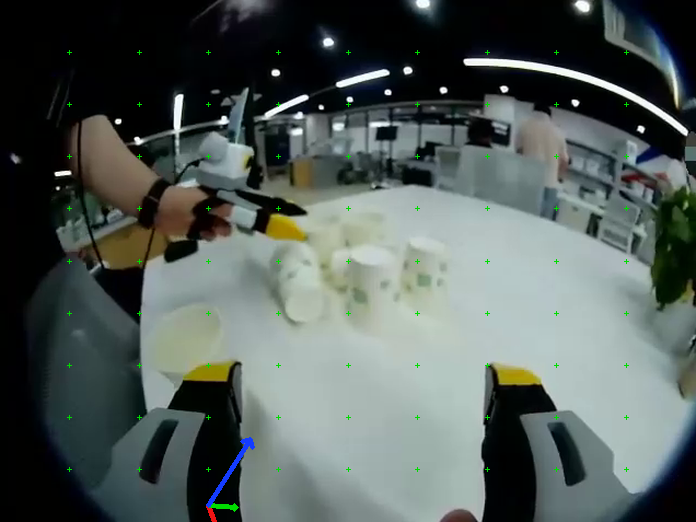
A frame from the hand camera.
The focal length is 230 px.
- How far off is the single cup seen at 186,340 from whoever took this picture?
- 14.5 cm
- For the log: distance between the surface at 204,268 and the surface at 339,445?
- 40.2 cm
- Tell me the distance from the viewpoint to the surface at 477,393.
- 16.6 cm
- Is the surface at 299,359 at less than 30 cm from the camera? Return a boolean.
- True
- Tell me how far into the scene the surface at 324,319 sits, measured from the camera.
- 27.6 cm
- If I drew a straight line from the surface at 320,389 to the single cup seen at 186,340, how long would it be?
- 12.4 cm
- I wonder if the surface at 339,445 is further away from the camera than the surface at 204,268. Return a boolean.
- False
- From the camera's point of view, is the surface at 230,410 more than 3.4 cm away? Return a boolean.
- True
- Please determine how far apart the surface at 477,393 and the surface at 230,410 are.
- 20.3 cm
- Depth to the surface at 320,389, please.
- 18.8 cm
